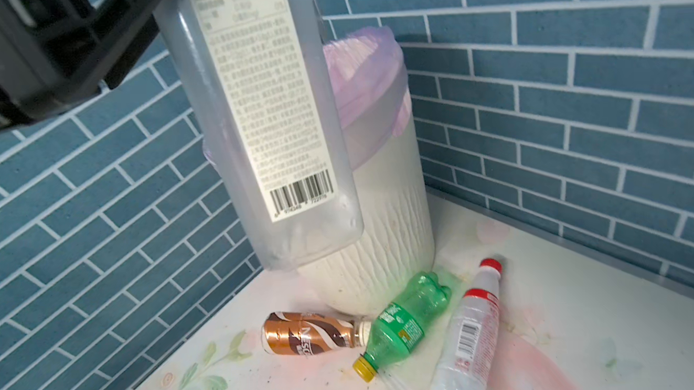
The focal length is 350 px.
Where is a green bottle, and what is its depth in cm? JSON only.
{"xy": [399, 327], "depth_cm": 45.7}
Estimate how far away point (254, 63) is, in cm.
13.0
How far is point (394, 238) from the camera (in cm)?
45.9
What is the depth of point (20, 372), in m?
0.556
